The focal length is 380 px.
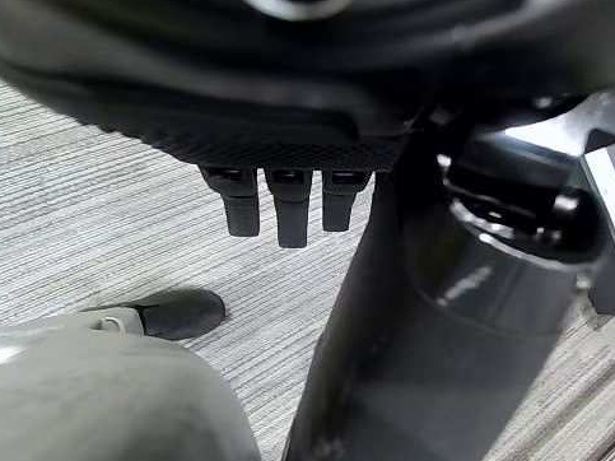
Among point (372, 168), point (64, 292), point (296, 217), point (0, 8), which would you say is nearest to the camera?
point (0, 8)

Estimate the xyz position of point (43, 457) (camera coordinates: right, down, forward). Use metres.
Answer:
(-0.063, 0.055, 0.096)

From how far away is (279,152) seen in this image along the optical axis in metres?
0.08

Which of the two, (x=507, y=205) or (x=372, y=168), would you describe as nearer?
(x=507, y=205)

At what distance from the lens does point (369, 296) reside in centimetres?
6.4

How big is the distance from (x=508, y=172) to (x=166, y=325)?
0.53 metres

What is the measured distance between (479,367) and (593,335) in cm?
95.8

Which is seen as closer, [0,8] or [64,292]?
[0,8]

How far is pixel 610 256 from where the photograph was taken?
70.2 centimetres

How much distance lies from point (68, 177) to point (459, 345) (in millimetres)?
610

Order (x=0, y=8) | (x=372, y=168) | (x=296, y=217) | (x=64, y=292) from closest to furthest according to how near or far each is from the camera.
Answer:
(x=0, y=8), (x=372, y=168), (x=296, y=217), (x=64, y=292)

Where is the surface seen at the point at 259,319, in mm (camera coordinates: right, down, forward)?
(-75, 140, 611)

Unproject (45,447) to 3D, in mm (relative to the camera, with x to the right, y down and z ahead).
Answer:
(-64, 54, 99)

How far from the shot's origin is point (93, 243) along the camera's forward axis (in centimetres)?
55.4

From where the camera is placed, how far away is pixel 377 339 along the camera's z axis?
62 mm

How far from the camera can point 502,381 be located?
0.06 m

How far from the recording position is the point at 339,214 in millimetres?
175

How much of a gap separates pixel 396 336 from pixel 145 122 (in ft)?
0.17

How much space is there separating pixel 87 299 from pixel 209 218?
0.640 feet

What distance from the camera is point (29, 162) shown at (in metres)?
0.54

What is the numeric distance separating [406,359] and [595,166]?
78.8 cm

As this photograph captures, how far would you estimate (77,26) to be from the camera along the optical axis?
1.92 inches

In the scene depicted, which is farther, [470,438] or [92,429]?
[92,429]
